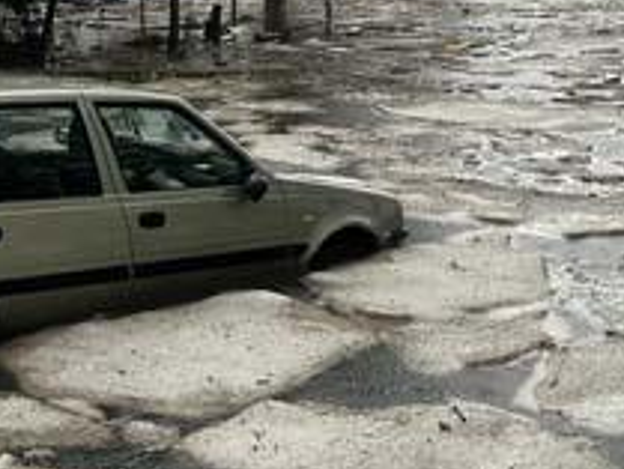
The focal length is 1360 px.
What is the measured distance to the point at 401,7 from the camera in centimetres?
3401

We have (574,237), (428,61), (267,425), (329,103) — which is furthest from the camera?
(428,61)

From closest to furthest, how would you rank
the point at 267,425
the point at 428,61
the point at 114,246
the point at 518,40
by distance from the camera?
the point at 267,425 < the point at 114,246 < the point at 428,61 < the point at 518,40

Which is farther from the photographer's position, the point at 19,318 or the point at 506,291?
the point at 506,291

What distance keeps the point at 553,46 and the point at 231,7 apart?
27.8ft

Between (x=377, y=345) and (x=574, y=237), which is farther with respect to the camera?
(x=574, y=237)

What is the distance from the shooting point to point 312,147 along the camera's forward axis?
42.0 ft

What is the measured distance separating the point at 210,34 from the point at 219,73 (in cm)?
450

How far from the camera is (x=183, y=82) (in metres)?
17.9

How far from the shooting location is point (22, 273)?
6368 mm

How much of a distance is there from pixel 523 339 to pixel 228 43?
17.2m

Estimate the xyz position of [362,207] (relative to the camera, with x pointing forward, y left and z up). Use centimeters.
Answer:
(818, -31, 16)

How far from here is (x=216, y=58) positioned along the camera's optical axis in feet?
68.7

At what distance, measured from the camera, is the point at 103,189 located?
6.65 m

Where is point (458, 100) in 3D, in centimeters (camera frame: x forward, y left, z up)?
(1645, -178, 163)

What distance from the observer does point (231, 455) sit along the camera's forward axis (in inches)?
209

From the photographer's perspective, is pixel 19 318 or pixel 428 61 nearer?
pixel 19 318

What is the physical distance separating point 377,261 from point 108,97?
219 cm

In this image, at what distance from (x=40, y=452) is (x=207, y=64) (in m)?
15.2

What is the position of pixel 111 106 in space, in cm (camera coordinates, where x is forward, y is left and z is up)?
(680, 100, 64)

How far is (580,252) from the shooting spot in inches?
343

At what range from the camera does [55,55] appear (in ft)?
66.6

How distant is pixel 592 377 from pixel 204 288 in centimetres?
213
